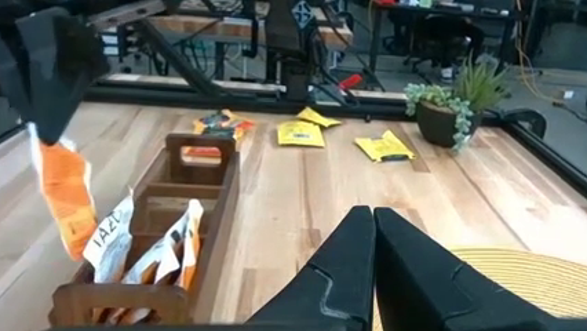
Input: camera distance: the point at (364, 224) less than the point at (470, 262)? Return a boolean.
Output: True
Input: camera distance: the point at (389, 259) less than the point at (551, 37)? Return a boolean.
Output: True
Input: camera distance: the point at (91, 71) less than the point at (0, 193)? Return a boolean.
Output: True
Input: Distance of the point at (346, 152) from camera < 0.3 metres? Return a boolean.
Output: False
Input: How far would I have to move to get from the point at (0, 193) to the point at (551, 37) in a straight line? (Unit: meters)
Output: About 5.015 metres, straight-line.
